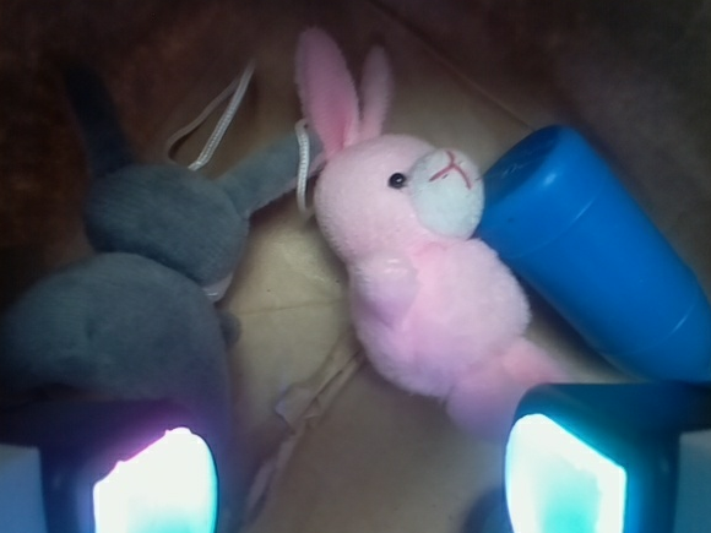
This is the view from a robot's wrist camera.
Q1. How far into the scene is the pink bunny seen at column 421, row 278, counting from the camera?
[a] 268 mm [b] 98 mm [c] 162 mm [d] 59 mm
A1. b

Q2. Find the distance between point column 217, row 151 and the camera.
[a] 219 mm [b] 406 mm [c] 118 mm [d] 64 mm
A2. c

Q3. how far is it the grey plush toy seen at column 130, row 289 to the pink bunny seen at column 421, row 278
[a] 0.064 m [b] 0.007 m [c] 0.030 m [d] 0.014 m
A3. a

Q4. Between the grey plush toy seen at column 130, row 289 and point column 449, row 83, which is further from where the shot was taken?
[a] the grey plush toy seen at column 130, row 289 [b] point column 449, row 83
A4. b

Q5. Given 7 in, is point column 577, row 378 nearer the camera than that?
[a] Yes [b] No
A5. a

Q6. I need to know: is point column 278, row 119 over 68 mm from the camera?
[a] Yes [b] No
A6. a

